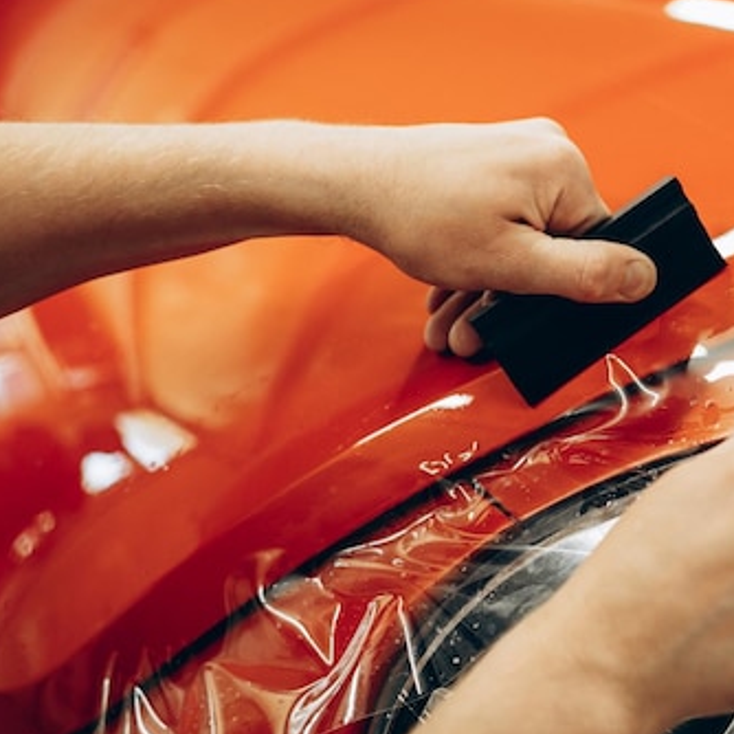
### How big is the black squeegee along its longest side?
That's around 0.095 metres.

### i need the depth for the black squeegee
Estimated at 0.696 metres.

